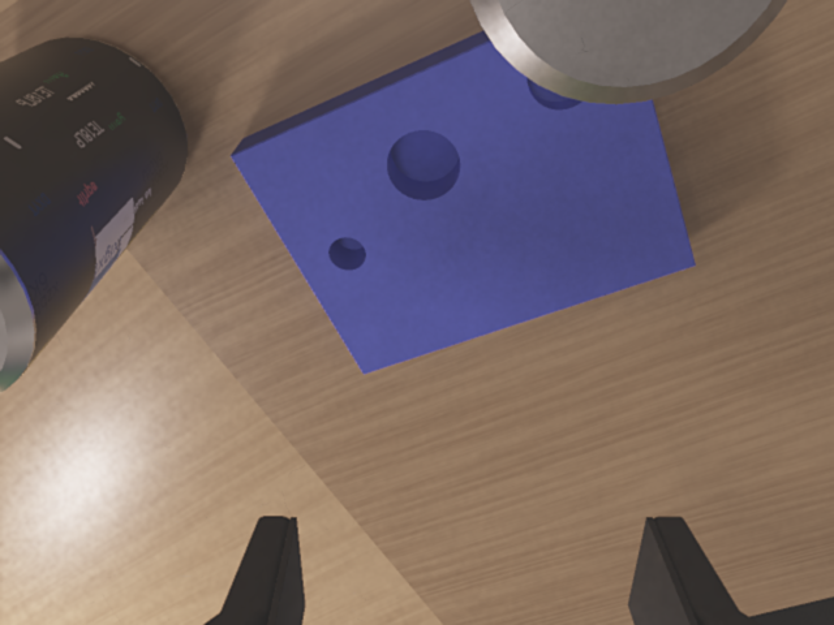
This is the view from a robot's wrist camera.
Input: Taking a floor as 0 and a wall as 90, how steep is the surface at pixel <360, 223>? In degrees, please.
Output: roughly 0 deg
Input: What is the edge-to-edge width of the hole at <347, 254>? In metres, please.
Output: roughly 0.014 m
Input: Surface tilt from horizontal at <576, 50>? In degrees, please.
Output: roughly 0 deg
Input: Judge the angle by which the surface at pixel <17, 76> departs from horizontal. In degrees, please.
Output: roughly 90 deg
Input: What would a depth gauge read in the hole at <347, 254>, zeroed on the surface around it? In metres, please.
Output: roughly 0.017 m
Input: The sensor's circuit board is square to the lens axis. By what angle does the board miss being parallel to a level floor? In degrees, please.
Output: roughly 34 deg
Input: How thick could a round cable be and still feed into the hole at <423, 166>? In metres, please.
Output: roughly 0.026 m
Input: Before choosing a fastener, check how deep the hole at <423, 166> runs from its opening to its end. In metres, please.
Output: roughly 0.017 m
